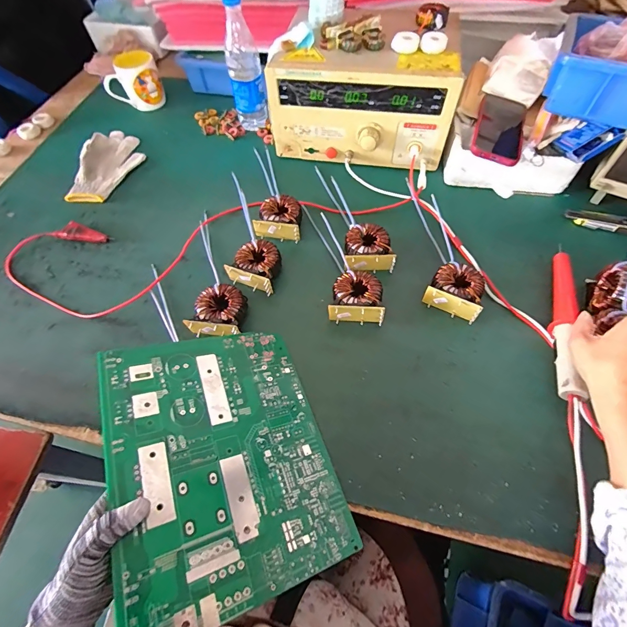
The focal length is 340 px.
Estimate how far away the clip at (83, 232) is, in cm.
59.8
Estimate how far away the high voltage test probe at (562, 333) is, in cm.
46.2
